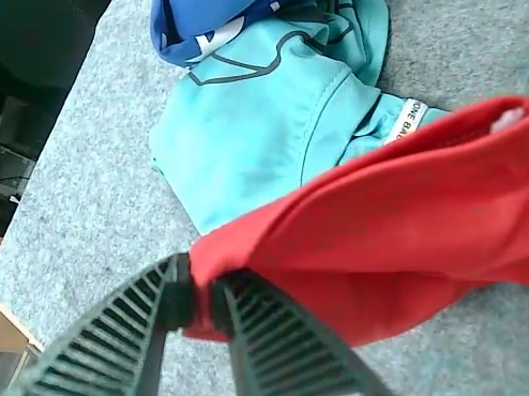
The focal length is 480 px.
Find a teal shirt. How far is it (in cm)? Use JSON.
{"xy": [284, 105], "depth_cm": 26.5}
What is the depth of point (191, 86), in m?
0.298
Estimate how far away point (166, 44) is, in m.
0.288
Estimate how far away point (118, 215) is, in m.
0.367
